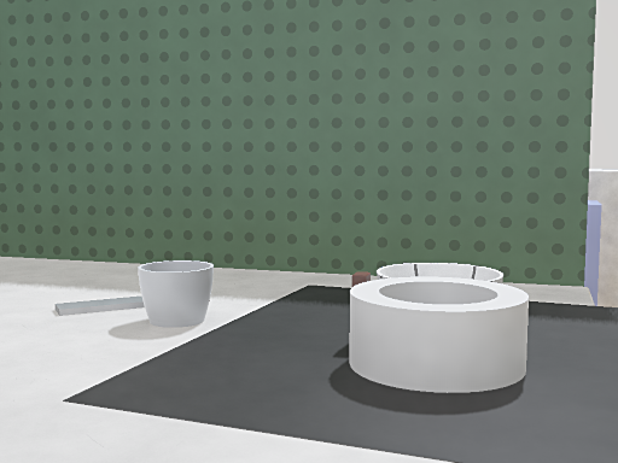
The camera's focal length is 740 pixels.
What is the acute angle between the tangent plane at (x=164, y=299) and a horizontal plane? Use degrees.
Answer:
80°.
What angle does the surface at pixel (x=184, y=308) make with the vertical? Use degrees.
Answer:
13°.
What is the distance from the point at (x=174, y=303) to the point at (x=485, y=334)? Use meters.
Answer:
0.256 meters.
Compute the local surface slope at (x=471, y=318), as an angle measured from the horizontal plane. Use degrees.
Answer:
90°.
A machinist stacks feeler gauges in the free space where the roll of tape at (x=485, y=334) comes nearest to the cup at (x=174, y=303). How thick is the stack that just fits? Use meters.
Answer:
0.141 meters.
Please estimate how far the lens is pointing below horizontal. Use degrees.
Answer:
7°.
